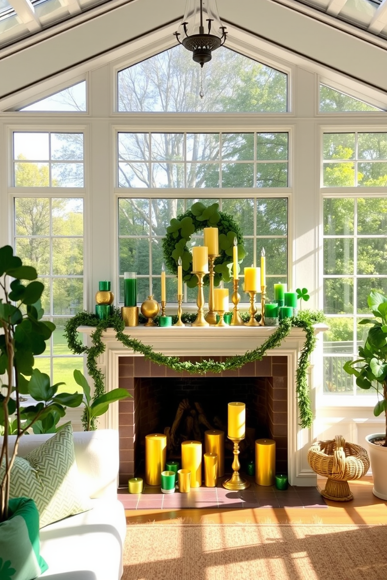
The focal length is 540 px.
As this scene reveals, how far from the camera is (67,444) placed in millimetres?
2713

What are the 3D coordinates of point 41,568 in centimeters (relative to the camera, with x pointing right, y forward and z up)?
(-59, 212, -109)

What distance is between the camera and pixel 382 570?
9.71 ft

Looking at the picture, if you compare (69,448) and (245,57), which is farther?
(245,57)

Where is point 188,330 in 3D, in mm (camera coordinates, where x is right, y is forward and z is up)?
(-37, 4102, -309)

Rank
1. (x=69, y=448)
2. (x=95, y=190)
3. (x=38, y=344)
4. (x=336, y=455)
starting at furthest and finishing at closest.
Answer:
(x=95, y=190)
(x=336, y=455)
(x=69, y=448)
(x=38, y=344)

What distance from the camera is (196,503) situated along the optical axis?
387 cm

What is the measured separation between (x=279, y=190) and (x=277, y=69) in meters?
1.02

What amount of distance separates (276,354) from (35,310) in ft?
9.11

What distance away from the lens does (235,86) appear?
453 centimetres

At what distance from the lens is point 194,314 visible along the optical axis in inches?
174

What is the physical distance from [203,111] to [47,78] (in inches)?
50.3

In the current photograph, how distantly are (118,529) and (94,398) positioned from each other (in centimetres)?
157

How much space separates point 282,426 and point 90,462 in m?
1.93

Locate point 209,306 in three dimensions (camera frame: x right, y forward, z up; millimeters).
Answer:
(125, 4277, -128)

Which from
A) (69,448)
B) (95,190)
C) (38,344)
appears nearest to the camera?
(38,344)

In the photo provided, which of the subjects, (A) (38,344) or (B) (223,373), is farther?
(B) (223,373)

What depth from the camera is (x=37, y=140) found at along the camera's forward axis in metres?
4.53

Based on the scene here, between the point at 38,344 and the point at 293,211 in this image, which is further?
the point at 293,211

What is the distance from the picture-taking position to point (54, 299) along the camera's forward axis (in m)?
4.58

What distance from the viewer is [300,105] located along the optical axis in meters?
4.48

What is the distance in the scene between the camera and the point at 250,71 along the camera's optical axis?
4527 mm

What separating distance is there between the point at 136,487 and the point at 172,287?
1618mm
